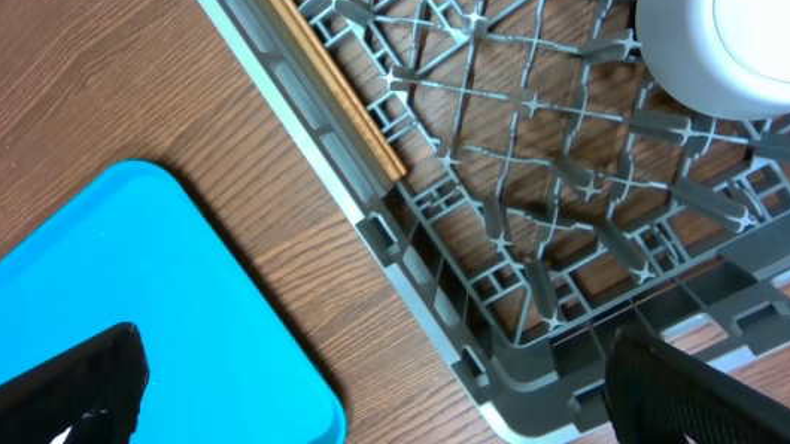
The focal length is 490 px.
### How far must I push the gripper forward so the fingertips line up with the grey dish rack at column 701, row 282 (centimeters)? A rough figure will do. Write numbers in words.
Eighteen centimetres

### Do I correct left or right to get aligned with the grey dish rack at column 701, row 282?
Right

